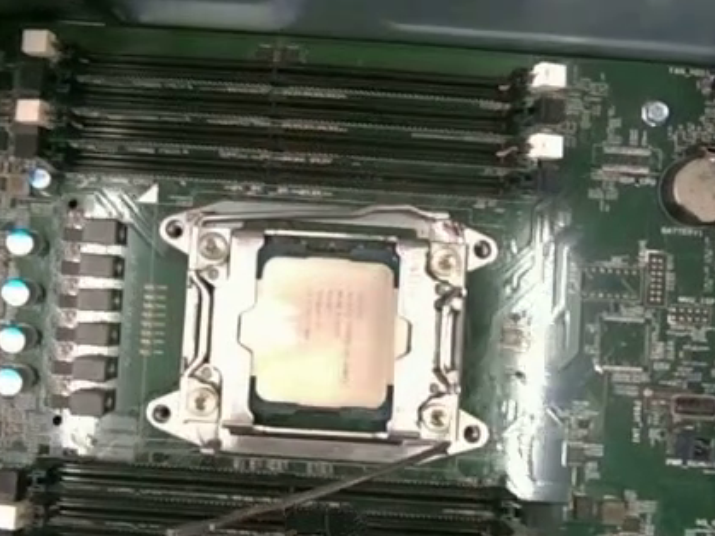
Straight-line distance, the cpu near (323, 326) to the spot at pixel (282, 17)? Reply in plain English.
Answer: approx 9.6 cm
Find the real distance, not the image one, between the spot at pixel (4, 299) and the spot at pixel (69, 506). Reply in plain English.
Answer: Approximately 6.6 cm.
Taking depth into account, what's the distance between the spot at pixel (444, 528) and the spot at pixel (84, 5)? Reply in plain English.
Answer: It's about 19.5 cm.
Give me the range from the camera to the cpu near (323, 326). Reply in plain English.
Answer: 20.2 cm.
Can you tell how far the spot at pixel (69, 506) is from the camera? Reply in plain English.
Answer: Close to 19.5 cm.
